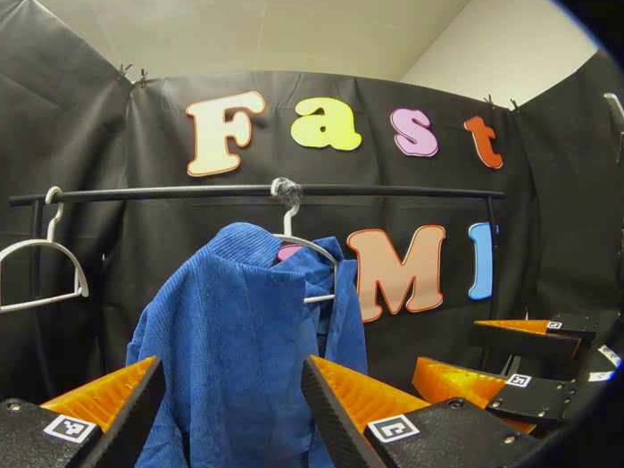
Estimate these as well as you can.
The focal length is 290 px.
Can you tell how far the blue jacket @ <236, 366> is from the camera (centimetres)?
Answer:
25.3 cm
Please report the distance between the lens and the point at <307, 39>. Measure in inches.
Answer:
65.3 in
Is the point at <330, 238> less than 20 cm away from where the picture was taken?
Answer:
No
